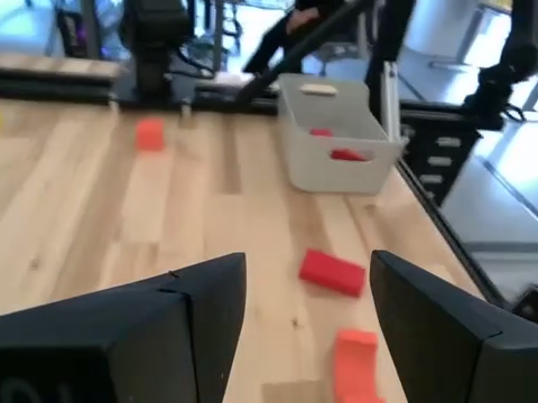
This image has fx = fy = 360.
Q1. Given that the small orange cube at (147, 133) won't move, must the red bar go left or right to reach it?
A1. Left.

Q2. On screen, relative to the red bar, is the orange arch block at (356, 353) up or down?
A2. Down.

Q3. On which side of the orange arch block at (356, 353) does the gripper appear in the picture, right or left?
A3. Left.

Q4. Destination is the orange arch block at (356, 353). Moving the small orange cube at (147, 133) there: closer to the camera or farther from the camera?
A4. Closer.

